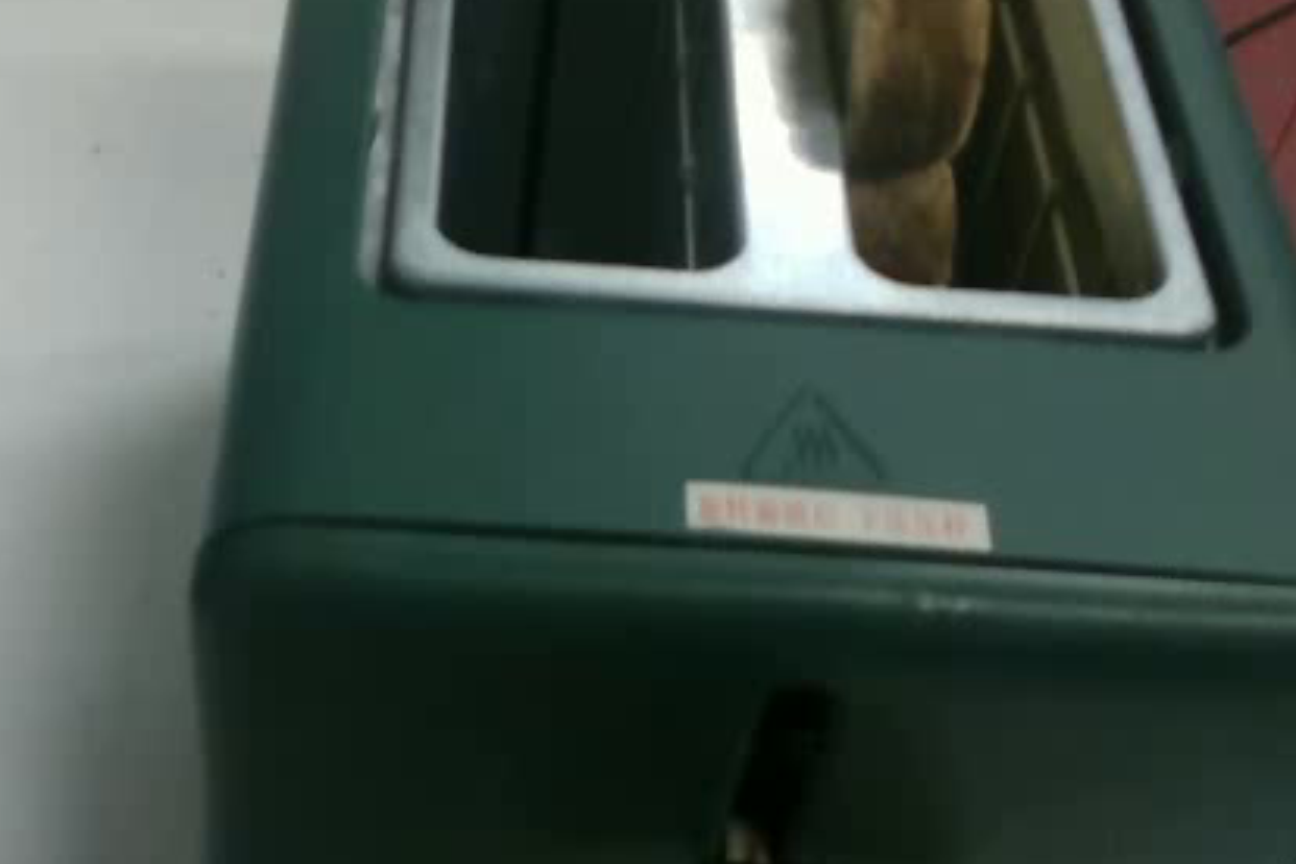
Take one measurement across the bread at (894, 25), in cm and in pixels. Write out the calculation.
Actual size ≈ 1.9 cm
Edges: (834, 28), (990, 22)
Apparent size = √((990 − 834)² + (28 − 22)²) = 156 px
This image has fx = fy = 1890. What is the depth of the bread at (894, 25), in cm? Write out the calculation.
Depth = focal length × actual size ÷ apparent size = 1890 × 1.9 ÷ 156 = 23.0 cm
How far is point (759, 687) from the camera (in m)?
0.190
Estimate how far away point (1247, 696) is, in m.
0.190
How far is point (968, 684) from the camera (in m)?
0.189
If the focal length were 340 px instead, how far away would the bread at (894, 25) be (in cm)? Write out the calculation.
Depth = focal length × actual size ÷ apparent size = 340 × 1.9 ÷ 156 = 4.1 cm
